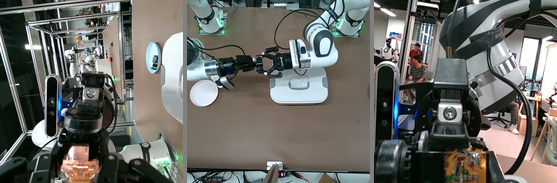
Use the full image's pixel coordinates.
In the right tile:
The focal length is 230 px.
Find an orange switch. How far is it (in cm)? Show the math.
Location: (464, 176)
Endpoints: (445, 178), (486, 178)
Size in the image = 486 - 445 = 41 px
True size: about 2.3 cm
Distance from the camera = focal length * true size / size in the image = 230 * 2.3 / 41 = 12.9 cm
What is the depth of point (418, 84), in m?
0.28
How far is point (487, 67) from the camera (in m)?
0.39
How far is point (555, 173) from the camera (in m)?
1.18
